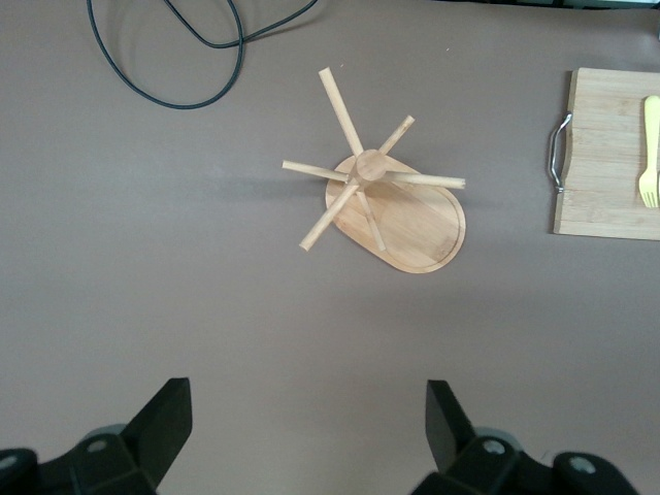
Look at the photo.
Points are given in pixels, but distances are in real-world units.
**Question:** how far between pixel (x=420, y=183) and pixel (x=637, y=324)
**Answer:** Somewhere around 508 mm.

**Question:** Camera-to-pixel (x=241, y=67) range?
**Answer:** About 575 mm.

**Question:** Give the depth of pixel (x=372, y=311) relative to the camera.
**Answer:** Approximately 612 mm.

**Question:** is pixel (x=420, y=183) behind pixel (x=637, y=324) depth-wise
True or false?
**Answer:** False

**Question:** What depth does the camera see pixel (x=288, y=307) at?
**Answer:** Its depth is about 610 mm.

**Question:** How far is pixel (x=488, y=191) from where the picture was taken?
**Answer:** Maybe 596 mm.

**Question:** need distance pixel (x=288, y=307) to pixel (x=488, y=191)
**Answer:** About 348 mm apart.

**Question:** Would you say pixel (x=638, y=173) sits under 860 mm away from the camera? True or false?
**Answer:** True

